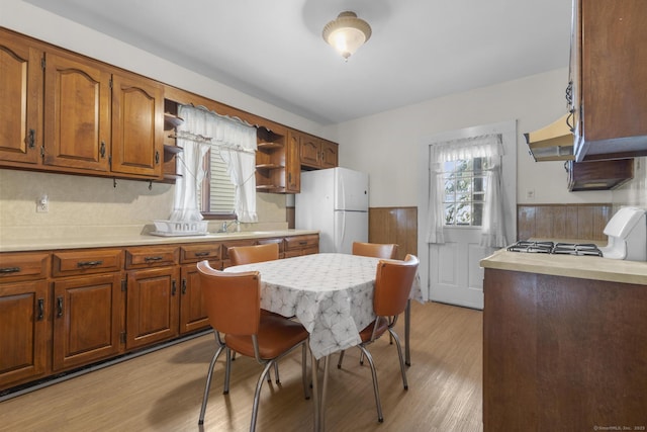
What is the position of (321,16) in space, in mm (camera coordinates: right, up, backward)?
(-12, 1547, -2250)

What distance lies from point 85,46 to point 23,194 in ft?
4.10

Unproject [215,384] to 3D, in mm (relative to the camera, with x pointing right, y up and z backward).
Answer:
(-695, -1090, -1871)

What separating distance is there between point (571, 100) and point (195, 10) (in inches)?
98.9

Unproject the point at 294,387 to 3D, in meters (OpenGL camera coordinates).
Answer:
(-0.18, -1.09, -1.83)

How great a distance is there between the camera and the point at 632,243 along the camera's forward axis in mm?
1312

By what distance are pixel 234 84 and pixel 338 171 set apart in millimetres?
1626

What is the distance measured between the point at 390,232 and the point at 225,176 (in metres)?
2.37

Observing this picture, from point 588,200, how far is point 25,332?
4.62m

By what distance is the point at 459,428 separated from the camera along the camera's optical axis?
148 centimetres

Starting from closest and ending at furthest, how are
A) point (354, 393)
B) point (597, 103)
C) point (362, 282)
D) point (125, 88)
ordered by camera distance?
1. point (597, 103)
2. point (362, 282)
3. point (354, 393)
4. point (125, 88)

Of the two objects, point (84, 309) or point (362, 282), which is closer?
point (362, 282)

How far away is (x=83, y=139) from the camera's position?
216cm

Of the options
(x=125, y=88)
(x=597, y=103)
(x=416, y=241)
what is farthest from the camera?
(x=416, y=241)

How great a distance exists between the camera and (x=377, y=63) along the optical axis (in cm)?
293

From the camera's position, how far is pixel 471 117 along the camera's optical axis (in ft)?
11.6

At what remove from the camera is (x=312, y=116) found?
14.8 feet

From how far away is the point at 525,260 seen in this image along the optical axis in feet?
4.18

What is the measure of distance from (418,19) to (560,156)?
4.80 ft

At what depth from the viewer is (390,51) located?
8.89 feet

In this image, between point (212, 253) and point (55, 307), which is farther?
point (212, 253)

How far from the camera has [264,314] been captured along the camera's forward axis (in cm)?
190

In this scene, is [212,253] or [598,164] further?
[212,253]
